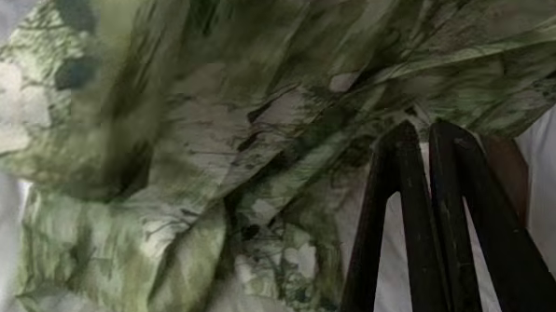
Measured from the camera, pixel (188, 263) is 24.1 in away.
Pixel (227, 284) lies at roughly 26.1 in from the camera.
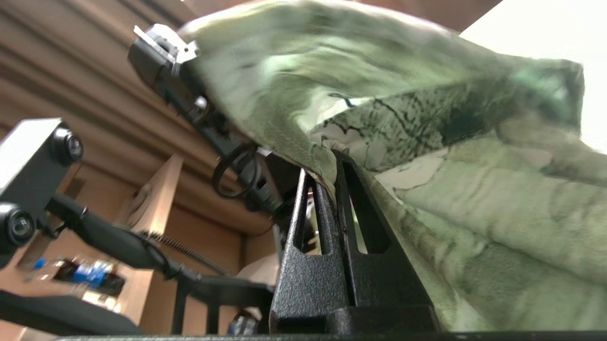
Measured from the camera, pixel (44, 181) is 6.8 in away.
Pixel (28, 197) lies at roughly 6.3 in from the camera.
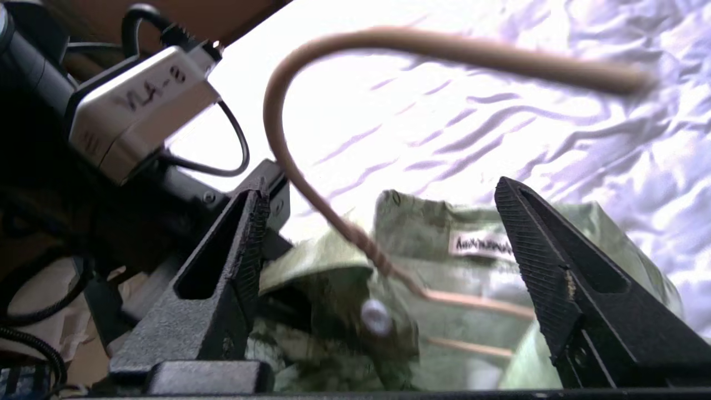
Measured from the camera, pixel (299, 127) is 22.8 in away.
Pixel (500, 86) lies at roughly 21.0 in from the camera.
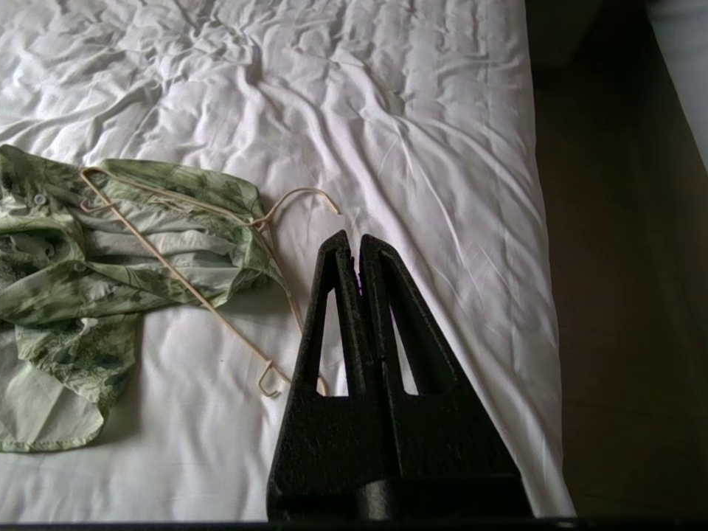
Measured from the camera, pixel (11, 83) is 26.8 in away.
Pixel (304, 273) lies at roughly 21.9 in from the camera.
